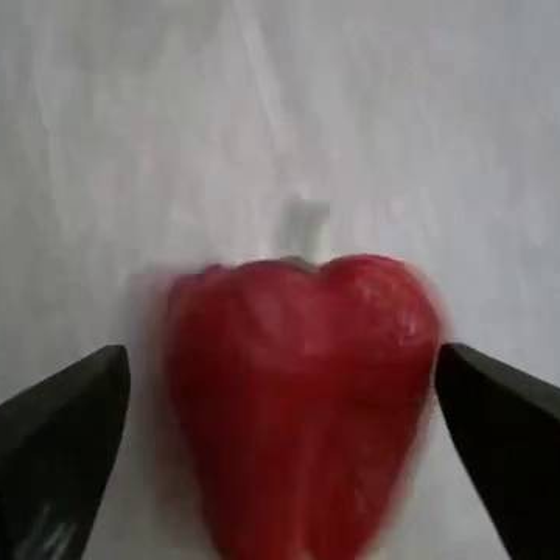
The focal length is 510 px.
**Calculate the end-effector-frame translation, excluding approach, that aligns the gripper with the red bell pepper at pixel (301, 395).**
0.4 cm to the right; 0.4 cm down

**Depth estimate for the red bell pepper at pixel (301, 395), please.**
10.7 cm

